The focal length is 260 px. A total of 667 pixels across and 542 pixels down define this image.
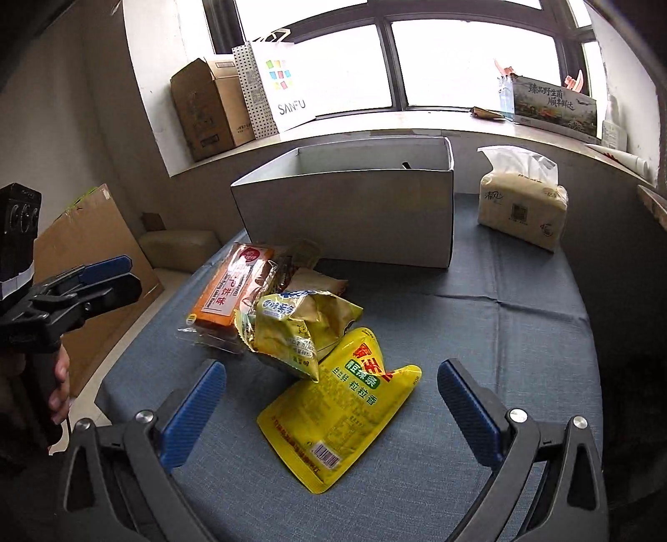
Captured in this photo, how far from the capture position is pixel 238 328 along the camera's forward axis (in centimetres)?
20.7

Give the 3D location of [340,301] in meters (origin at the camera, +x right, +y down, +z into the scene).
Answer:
(0.010, 0.011, 0.220)

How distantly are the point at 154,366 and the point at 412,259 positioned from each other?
0.351 m

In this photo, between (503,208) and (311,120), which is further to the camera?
(311,120)

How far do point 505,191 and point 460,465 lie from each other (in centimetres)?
33.0

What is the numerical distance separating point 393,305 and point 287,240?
17.7cm

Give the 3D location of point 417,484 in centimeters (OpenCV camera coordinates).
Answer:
(6.1, 13.5, 13.0)

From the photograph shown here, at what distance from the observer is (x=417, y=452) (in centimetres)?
14.9

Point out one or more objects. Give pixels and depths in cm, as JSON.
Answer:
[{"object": "yellow pouch", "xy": [342, 417], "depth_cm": 16.6}]

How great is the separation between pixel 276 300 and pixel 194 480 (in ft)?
0.596

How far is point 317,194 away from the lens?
28.4 cm

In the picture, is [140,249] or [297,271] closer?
[297,271]

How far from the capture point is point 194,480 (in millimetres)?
152

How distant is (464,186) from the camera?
0.427 metres

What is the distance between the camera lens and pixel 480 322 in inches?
8.53

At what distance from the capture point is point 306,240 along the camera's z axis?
1.111ft

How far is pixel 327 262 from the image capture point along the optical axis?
340mm

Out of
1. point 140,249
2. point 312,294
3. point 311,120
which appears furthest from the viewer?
point 311,120
